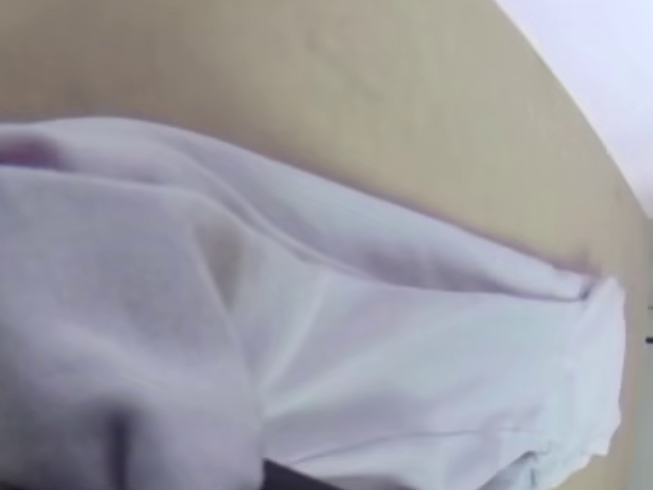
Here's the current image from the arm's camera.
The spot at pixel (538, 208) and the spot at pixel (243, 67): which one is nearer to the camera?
the spot at pixel (243, 67)
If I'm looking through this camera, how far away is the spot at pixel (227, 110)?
7.6 inches
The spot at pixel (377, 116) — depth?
10.4 inches
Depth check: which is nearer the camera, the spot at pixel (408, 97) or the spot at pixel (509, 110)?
the spot at pixel (408, 97)
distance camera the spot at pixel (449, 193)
12.4 inches
